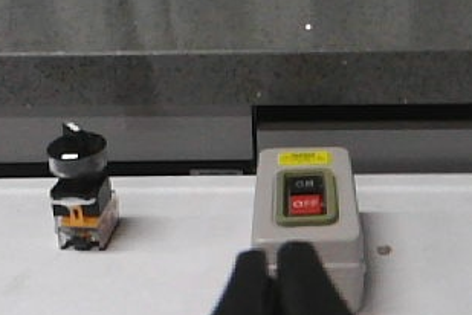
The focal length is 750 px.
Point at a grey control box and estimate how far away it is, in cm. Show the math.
Position in the image: (306, 201)
Opposite edges: (252, 229), (361, 229)
Span in the image = 361 - 252 = 109 px
True span ≈ 5.6 cm
Distance from the camera = focal length · true span / span in the image = 750 · 5.6 / 109 = 38.5 cm
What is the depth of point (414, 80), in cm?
49.5
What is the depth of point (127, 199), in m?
0.515
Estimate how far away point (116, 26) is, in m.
0.557
